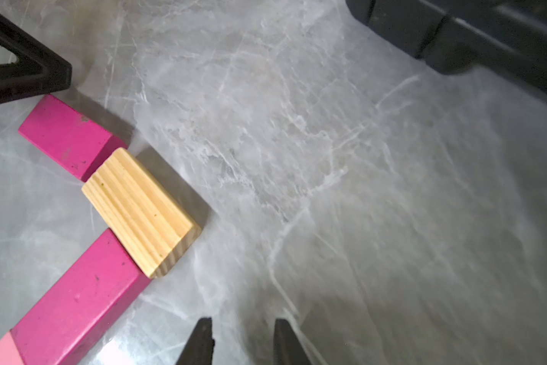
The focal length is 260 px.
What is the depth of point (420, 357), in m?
0.099
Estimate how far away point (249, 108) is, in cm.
14.4
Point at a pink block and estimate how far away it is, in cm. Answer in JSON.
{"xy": [67, 136], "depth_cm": 14.4}
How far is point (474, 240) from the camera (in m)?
0.106
